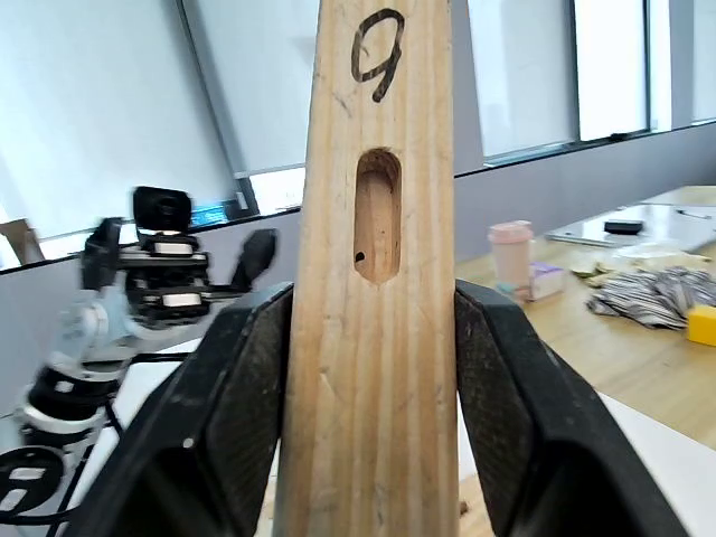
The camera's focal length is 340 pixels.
Question: If you measured straight from the surface at [382, 299] to the slotted leg seen at [380, 111] with a ruler, what would you get?
Answer: 5.1 centimetres

Question: What's the z-distance of the slotted leg seen at [380, 111] from the camera?
Answer: 9.2 centimetres

Question: How far does the surface at [401, 340] sit from the surface at [416, 383]?
Answer: 1.0 centimetres

Question: Estimate how far the surface at [397, 248] lies from the surface at [535, 341] in the physical scene.
Answer: 3.9 centimetres

Question: Kindly provide the distance between the surface at [342, 196] and the surface at [389, 514].
Answer: 7.3 centimetres

